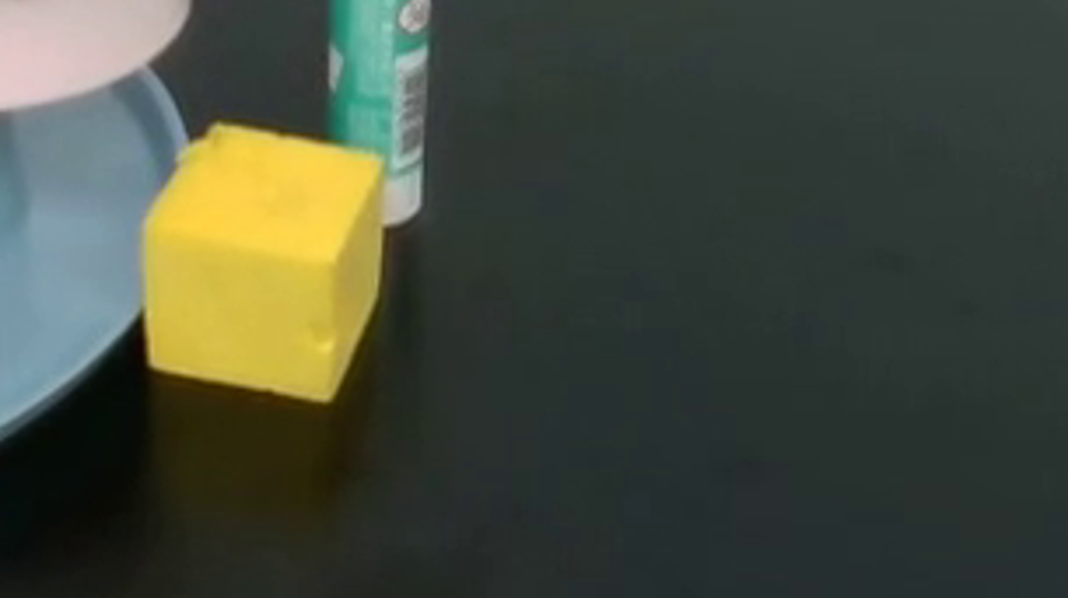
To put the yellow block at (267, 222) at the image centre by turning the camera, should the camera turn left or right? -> left
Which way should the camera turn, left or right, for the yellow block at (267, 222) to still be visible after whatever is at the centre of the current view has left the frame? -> left
